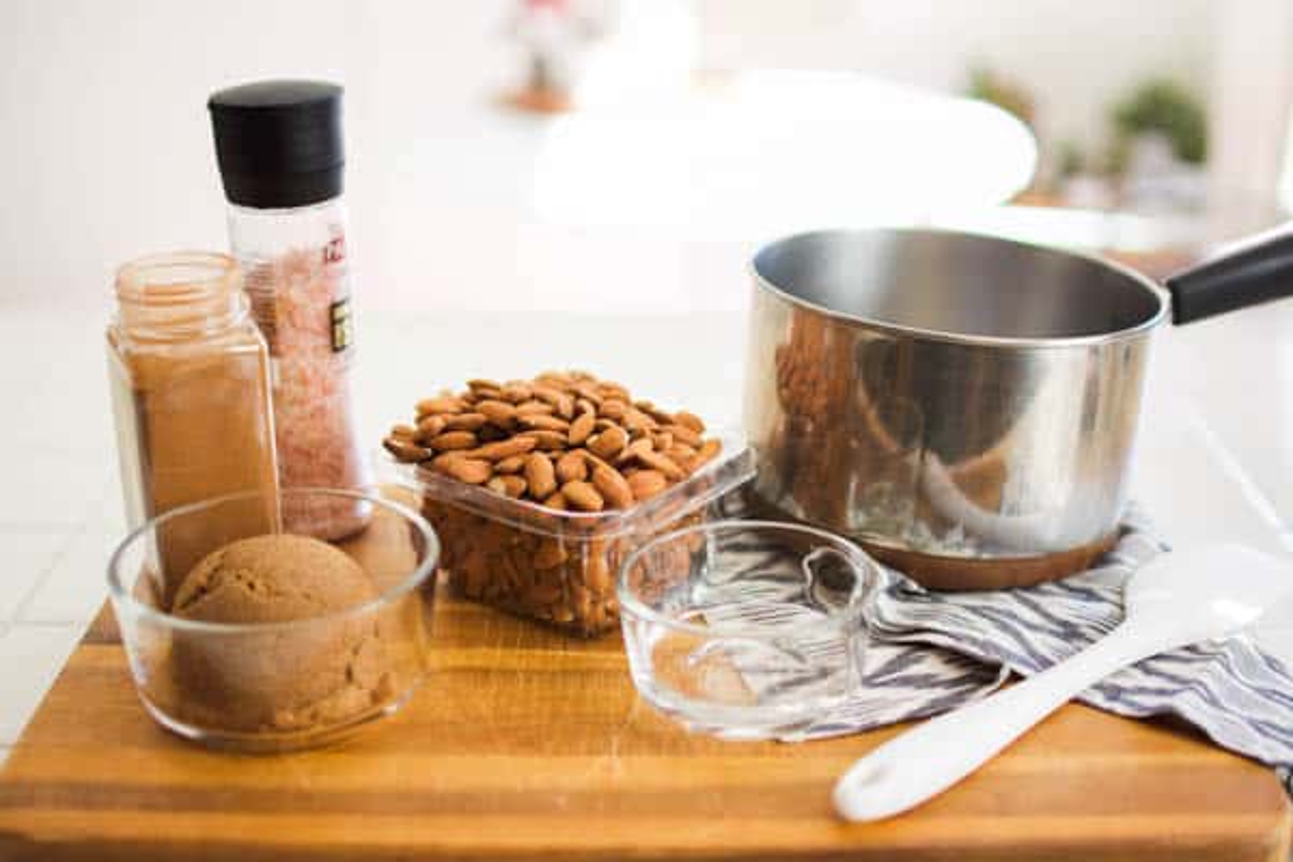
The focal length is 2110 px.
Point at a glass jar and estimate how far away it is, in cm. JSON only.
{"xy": [190, 399], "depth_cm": 77.1}
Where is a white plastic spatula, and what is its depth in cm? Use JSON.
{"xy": [1016, 710], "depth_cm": 73.9}
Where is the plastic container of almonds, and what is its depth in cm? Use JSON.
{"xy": [557, 541], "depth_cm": 78.8}
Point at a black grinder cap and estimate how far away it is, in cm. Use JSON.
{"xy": [279, 143], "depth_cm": 78.8}
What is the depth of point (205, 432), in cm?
78.1
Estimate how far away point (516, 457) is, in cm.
80.5
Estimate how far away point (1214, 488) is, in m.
1.017
